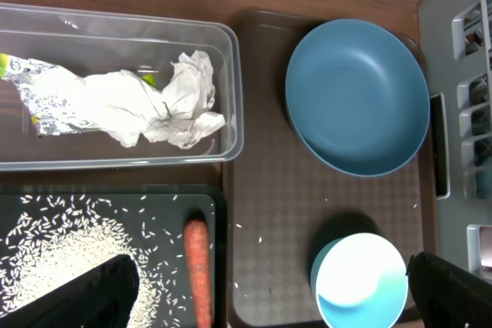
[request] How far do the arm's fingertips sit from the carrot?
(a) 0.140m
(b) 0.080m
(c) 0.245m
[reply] c
